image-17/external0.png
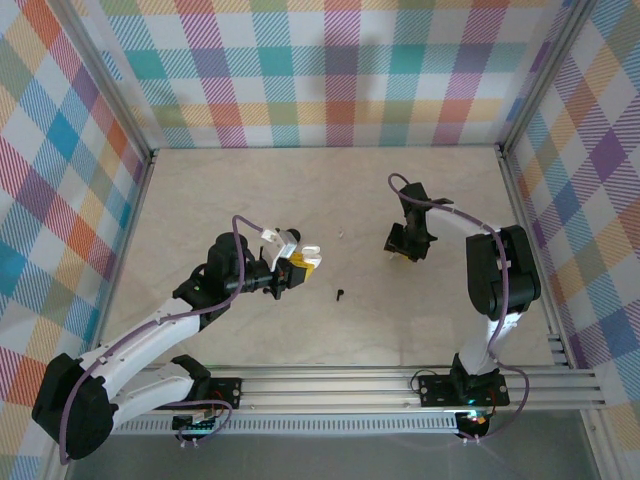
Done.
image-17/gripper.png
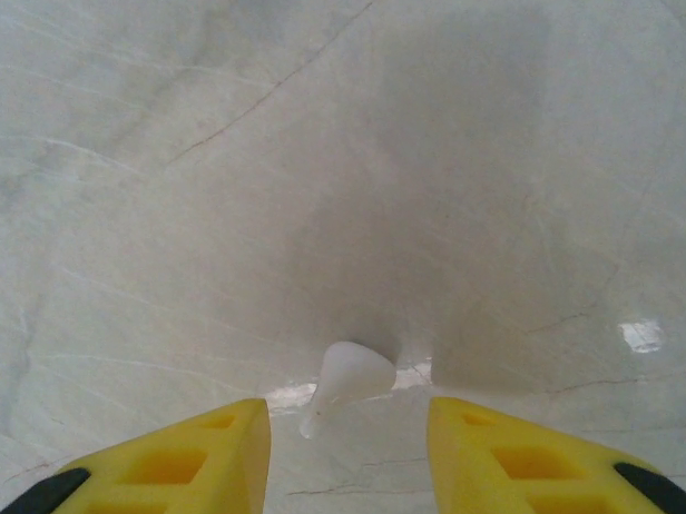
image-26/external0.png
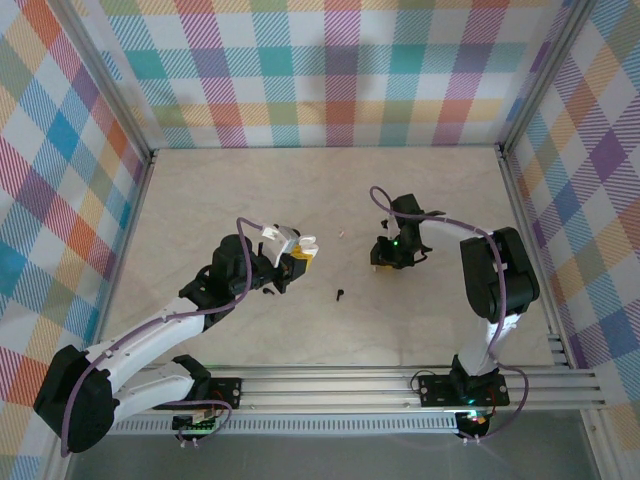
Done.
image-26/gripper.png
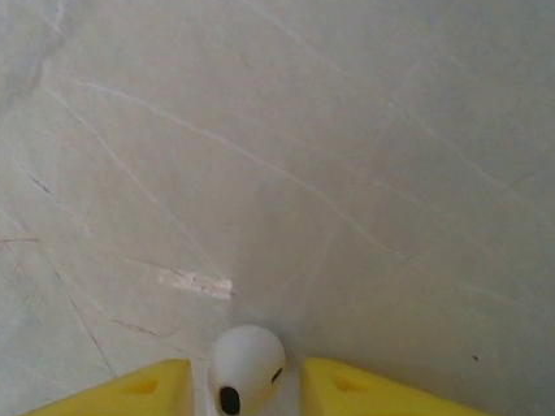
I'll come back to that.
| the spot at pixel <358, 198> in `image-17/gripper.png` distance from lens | 9.0 centimeters |
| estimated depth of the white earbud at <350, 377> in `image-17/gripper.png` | 10.3 centimeters |
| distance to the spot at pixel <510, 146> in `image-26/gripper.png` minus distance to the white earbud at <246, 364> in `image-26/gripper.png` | -2.1 centimeters |
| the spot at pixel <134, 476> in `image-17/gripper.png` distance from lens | 6.6 centimeters |
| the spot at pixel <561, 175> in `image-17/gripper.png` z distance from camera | 8.0 centimeters |
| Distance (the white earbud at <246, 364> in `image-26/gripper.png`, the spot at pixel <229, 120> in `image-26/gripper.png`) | 4.3 centimeters |
